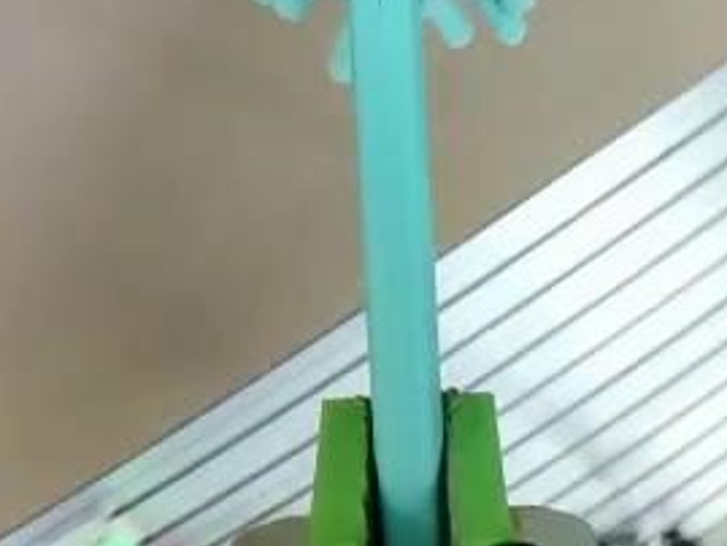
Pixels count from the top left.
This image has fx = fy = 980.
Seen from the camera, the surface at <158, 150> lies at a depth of 371 millimetres.
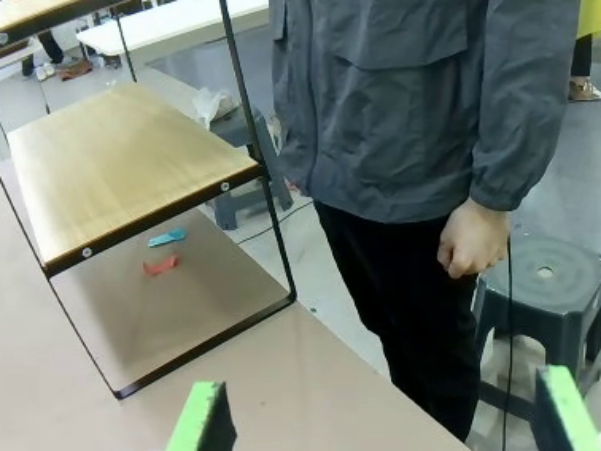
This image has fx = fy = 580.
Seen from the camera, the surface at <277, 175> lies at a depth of 2430 millimetres.
